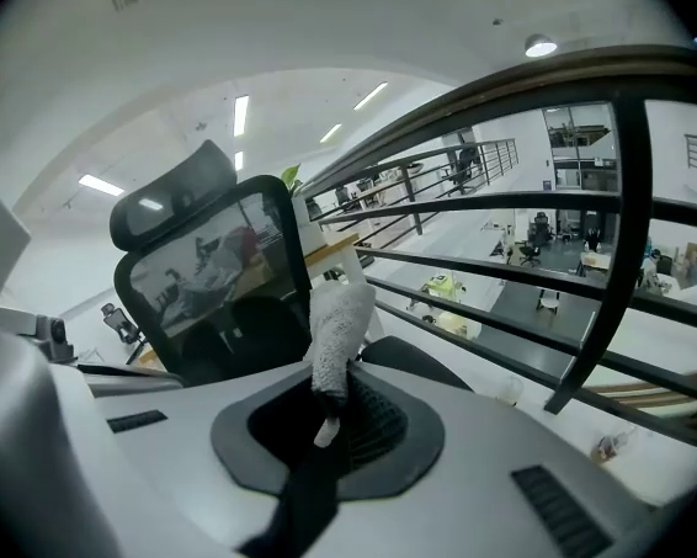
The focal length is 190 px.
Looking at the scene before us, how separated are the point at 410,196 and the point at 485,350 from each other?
1738mm

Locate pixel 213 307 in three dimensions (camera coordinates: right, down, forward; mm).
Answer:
(-305, 68, 362)

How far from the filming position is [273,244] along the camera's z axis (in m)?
0.40

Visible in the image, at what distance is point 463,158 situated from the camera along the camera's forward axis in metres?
2.85

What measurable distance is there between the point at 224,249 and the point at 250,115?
3973 mm

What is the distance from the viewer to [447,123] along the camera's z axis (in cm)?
28.1

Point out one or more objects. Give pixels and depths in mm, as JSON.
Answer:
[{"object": "dark armrest", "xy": [414, 357], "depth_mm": 275}, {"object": "cloth", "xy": [336, 327], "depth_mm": 106}]

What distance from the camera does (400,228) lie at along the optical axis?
6.909 feet

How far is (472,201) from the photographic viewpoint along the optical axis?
363mm

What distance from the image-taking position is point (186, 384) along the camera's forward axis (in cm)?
33.8

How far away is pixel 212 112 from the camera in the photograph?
6.390ft

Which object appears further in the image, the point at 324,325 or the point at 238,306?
the point at 238,306

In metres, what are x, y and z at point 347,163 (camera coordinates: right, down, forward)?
(0.002, -0.395, 0.570)

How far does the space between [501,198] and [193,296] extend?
0.71m

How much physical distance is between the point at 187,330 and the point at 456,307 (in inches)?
30.83

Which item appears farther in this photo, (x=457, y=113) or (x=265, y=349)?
(x=265, y=349)

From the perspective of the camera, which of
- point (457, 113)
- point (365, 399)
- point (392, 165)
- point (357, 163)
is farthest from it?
point (392, 165)

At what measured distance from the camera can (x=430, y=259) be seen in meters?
0.57
